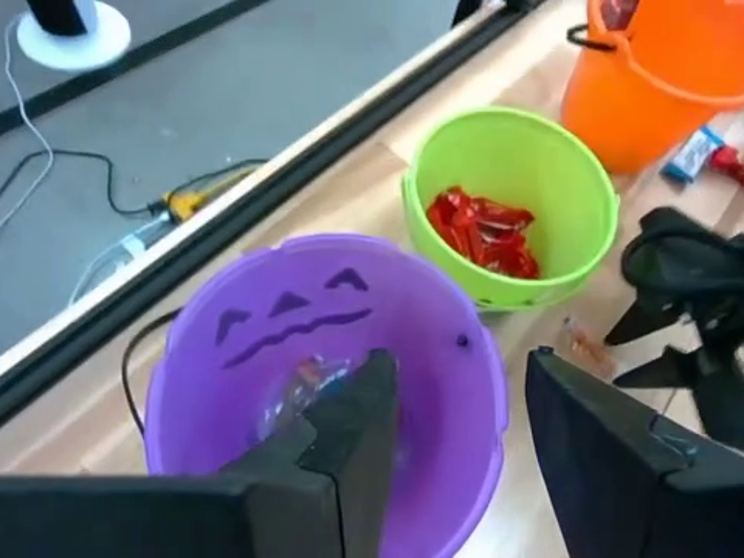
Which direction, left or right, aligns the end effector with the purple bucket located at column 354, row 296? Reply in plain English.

To reach the purple bucket located at column 354, row 296, the hand has to go left.

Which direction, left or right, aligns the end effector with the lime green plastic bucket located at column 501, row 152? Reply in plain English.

To reach the lime green plastic bucket located at column 501, row 152, the hand has to go right.

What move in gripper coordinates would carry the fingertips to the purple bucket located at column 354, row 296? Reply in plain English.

The fingertips will meet the purple bucket located at column 354, row 296 after a gripper-frame move of 5.3 centimeters left, 6.5 centimeters down and 21.1 centimeters forward.

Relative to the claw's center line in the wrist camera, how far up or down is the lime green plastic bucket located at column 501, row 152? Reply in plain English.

On the wrist cam picture, the lime green plastic bucket located at column 501, row 152 is away from where the fingers aim, vertically, by 1.7 centimeters up.

